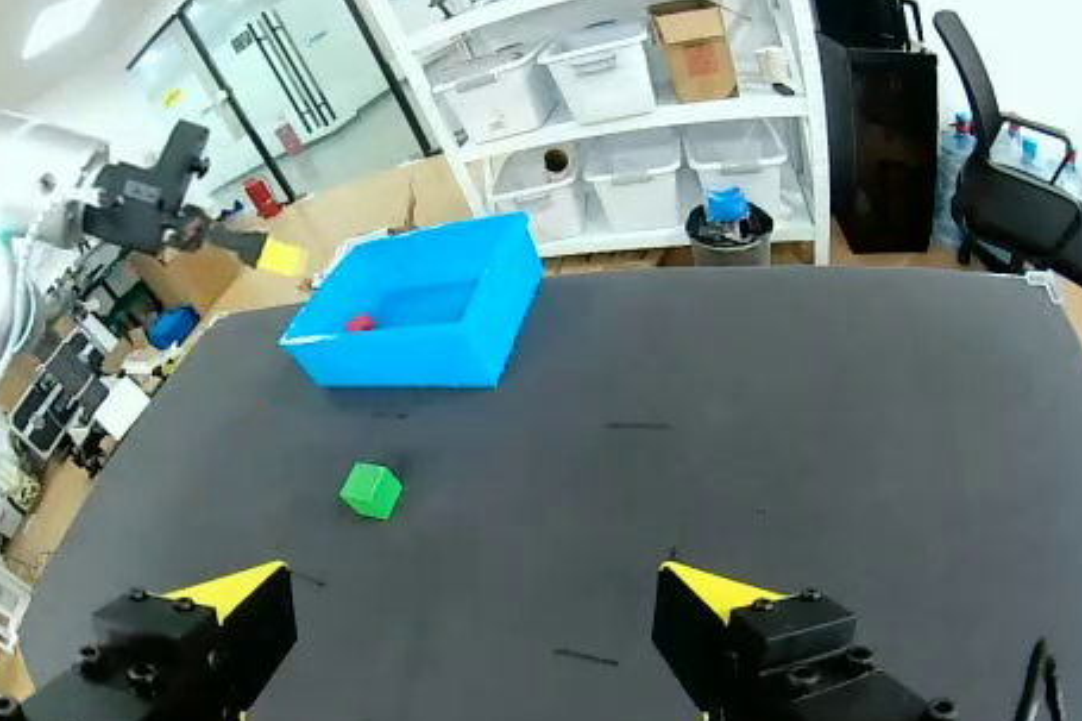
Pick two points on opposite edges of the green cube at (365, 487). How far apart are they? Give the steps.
Actual span ~ 4.5 cm
Opposite edges: (345, 477), (398, 504)
Apparent span = sqrt((398 - 345)**2 + (504 - 477)**2) = 59 px
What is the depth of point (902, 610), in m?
0.182
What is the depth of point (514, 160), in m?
1.649
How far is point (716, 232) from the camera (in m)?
1.253
